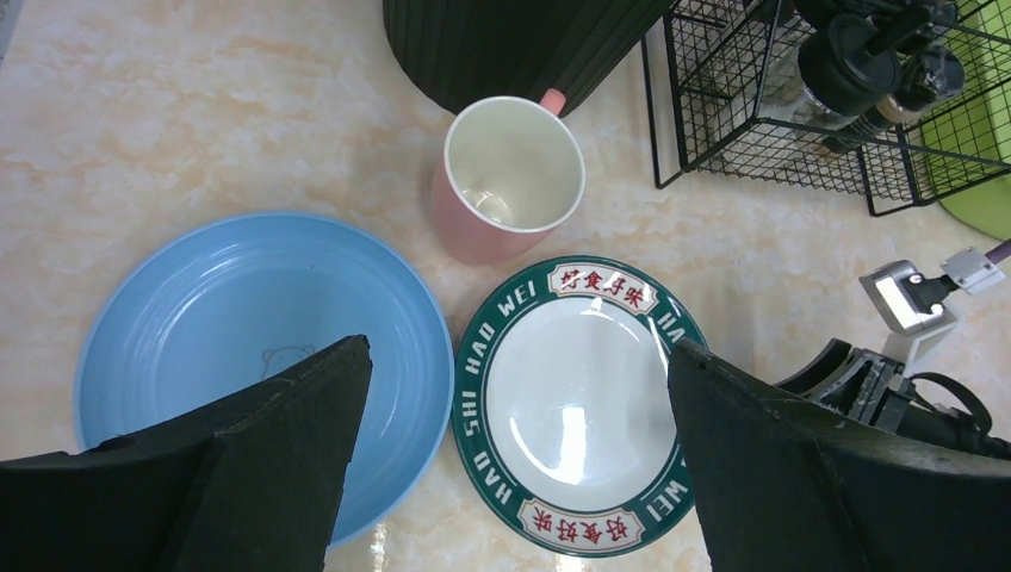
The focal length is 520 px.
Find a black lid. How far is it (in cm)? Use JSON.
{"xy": [931, 70], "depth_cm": 35.4}
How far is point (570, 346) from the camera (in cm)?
37.7
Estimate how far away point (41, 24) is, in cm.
32.4
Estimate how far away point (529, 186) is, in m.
0.349
